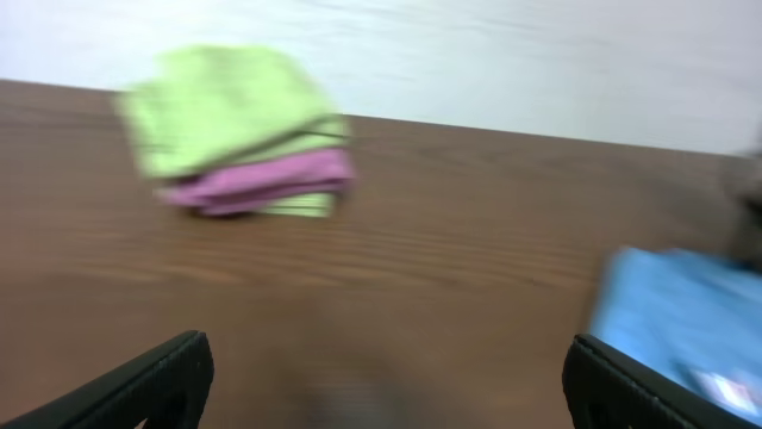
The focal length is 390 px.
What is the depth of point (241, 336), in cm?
26.8
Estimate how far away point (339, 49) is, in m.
0.57
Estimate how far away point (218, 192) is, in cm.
30.5
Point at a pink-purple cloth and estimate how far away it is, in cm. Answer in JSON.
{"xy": [239, 188], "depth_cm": 31.4}
